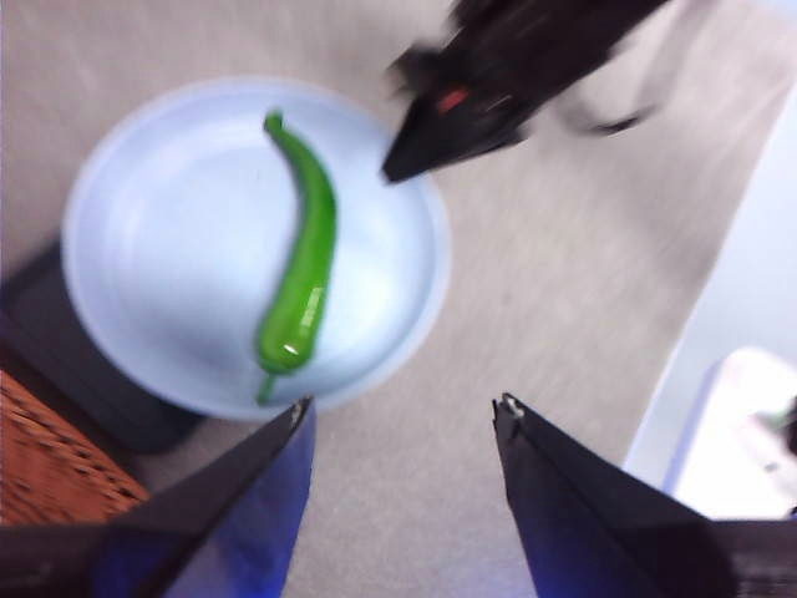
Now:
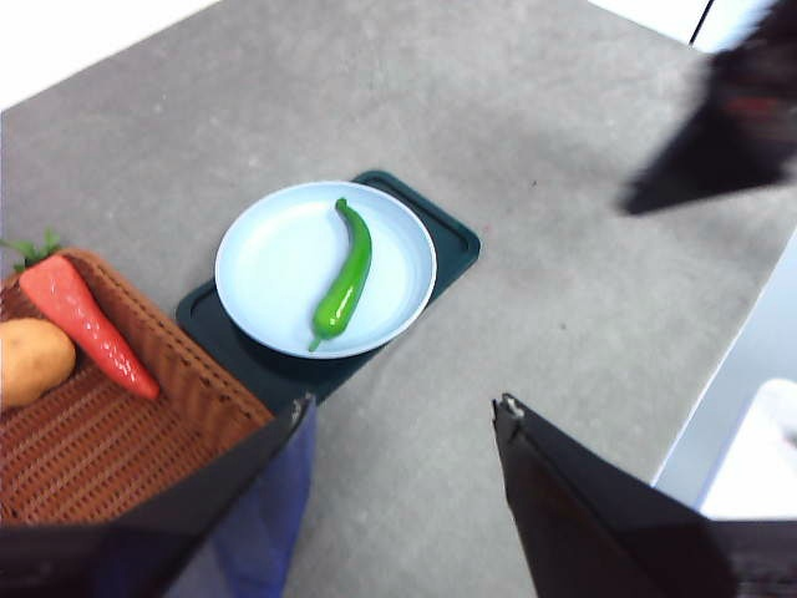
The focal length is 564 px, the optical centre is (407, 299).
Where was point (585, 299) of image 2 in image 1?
[531, 262]
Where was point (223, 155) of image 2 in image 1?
[44, 70]
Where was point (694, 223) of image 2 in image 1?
[651, 161]
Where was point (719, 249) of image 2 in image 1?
[679, 194]
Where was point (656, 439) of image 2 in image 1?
[616, 434]
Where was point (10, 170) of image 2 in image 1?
out of view
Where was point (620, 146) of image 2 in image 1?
hidden
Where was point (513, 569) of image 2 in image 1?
out of view
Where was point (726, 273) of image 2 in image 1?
[687, 223]
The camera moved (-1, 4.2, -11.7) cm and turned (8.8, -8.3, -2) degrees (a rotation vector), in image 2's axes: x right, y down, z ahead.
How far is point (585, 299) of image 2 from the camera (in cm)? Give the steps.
Match in image 1: (531, 262)
Lens distortion: small
With the camera's turn undone = (531, 262) rotated by (-8.8, 8.3, 2) degrees = (620, 355)
Parallax in y = 355 - 299 = 56 px
Pixels from centre = 355 - 299 = 56 px
Depth = (focal length · move down - pixels from centre · move ahead) / parallax = (564 · 4.2 - 56 · (-11.7)) / 56 = (2368.8 - (-655.2)) / 56 = 3024 / 56 = 54.0 cm
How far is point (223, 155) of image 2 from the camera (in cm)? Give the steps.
Match in image 1: (44, 70)
Lens distortion: small
With the camera's turn undone = (44, 70) rotated by (-8.8, 8.3, 2) degrees = (170, 169)
Parallax in x = 170 - 223 = -53 px
Pixels from centre = 170 - 407 = -237 px
Depth = (focal length · move right - pixels from centre · move ahead) / parallax = (564 · (-1) - (-237) · (-11.7)) / (-53) = (-564 - 2772.9) / (-53) = -3336.9 / (-53) = 63.0 cm
